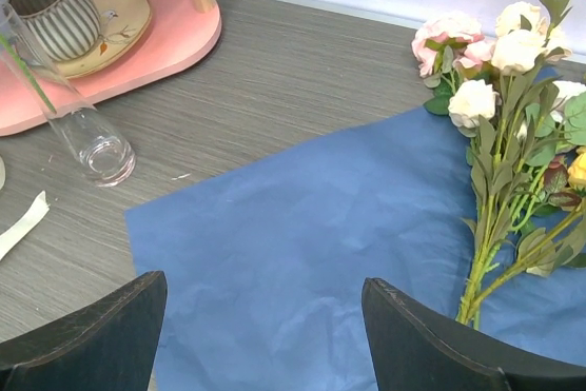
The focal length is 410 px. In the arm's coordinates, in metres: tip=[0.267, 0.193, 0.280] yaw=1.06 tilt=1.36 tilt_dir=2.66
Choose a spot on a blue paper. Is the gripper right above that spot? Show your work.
Blue paper: at (266, 249)
Where the gripper would land: (305, 388)
Gap right in the picture ≈ -0.038 m
Gap up in the picture ≈ 0.141 m
Picture right, in the arm's axes = (cos(yaw), sin(yaw)) = (cos(1.06), sin(1.06)) = (0.489, 0.872)
Picture up, in the arm's axes = (-sin(yaw), cos(yaw)) = (-0.872, 0.489)
Move = gap right × picture right + gap up × picture up = -0.038 × (0.489, 0.872) + 0.141 × (-0.872, 0.489) = (-0.142, 0.036) m
Goal = tip + move = (0.267, 0.193) + (-0.142, 0.036) = (0.125, 0.229) m
Length of the move = √((-0.142)² + 0.036²) = 0.146 m
Lined up (within 0.02 m)? 0.146 ≥ 0.02, so no
